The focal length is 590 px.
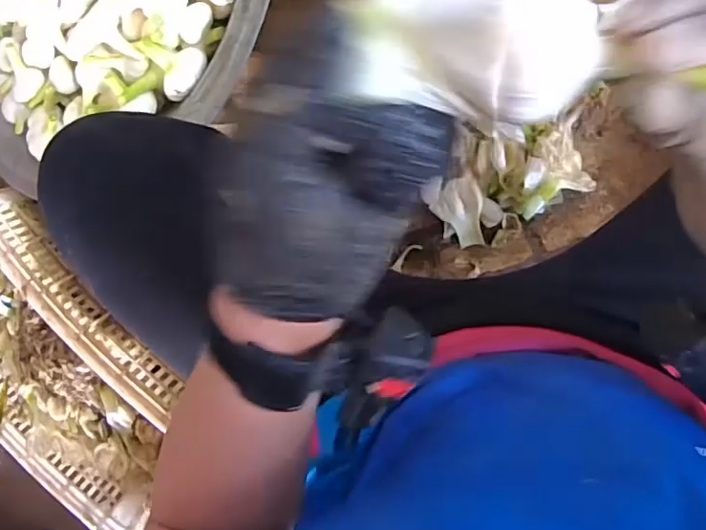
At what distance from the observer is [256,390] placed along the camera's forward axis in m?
0.269

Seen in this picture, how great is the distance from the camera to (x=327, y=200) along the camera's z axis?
207mm

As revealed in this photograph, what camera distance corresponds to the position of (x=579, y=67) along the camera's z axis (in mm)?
174

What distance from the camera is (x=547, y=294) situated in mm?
426

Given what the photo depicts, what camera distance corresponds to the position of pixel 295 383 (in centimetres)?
26.7

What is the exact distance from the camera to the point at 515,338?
0.374 meters
